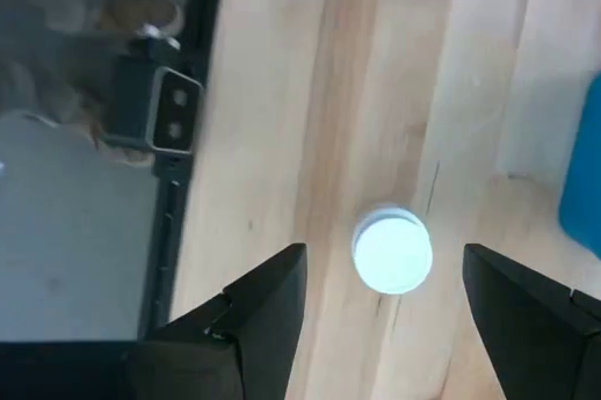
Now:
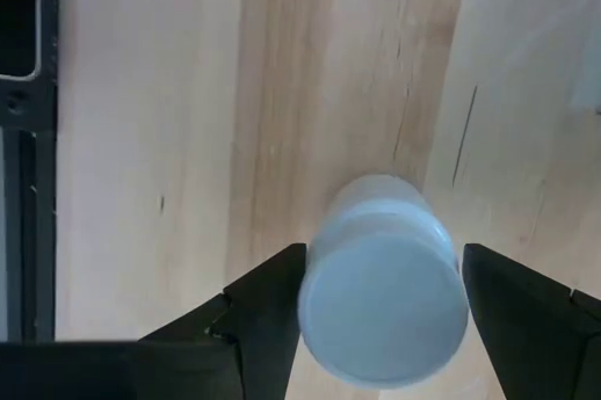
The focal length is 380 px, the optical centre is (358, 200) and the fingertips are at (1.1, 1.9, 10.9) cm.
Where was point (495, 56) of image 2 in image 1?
[450, 143]
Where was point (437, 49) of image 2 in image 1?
[417, 140]
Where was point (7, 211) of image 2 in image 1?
[153, 229]
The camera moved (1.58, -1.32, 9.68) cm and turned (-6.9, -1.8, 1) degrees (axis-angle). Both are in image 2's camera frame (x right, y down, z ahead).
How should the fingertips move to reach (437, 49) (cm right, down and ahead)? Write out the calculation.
Same point in image 1: (417, 140)
Lens distortion: small
Corrected for the turn = (417, 140) rotated by (6.9, 1.8, -1) degrees = (430, 90)
Parallax in y = 90 - 49 = 41 px
Pixels from centre = 90 - 200 = -110 px
Depth = (focal length · move down - pixels from centre · move ahead) / parallax = (380 · (-1.32) - (-110) · 9.68) / 41 = (-501.6 - (-1064.8)) / 41 = 563.2 / 41 = 13.7 cm
Right of the camera = (x - centre x) · depth / focal length = (437 - 358) · 13.7 / 380 = 2.8 cm
Down from the camera = (y - centre y) · depth / focal length = (49 - 200) · 13.7 / 380 = -5.4 cm
Offset = (right, down, depth) - fingertips = (2.8, -5.4, 13.7) - (1.1, 1.9, 10.9) = (1.7, -7.3, 2.8) cm
Would closing now pinch that exact spot? no
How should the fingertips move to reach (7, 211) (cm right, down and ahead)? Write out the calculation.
Same point in image 1: (153, 229)
Lens distortion: small
Corrected for the turn = (153, 229) rotated by (6.9, 1.8, -1) degrees = (169, 186)
Parallax in x = 169 - 7 = 162 px
Pixels from centre = 169 - 358 = -189 px
Depth = (focal length · move right - pixels from centre · move ahead) / parallax = (380 · 1.58 - (-189) · 9.68) / 162 = (600.4 - (-1829.52)) / 162 = 2429.92 / 162 = 15.0 cm
Right of the camera ≈ -14.0 cm
Down from the camera ≈ 0.5 cm
Offset = (right, down, depth) - fingertips = (-14.0, 0.5, 15.0) - (1.1, 1.9, 10.9) = (-15.1, -1.4, 4.1) cm
Would closing now pinch that exact spot? no
